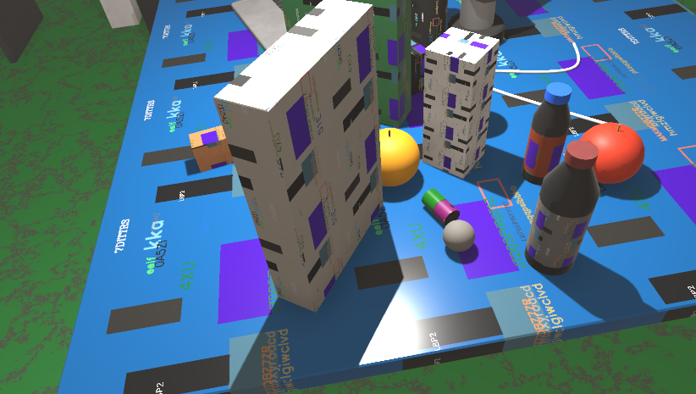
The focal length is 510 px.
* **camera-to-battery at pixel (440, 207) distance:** 26.4 inches
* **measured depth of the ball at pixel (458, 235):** 24.4 inches
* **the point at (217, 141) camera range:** 30.3 inches
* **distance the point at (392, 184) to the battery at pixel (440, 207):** 3.1 inches
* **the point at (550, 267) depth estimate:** 23.6 inches
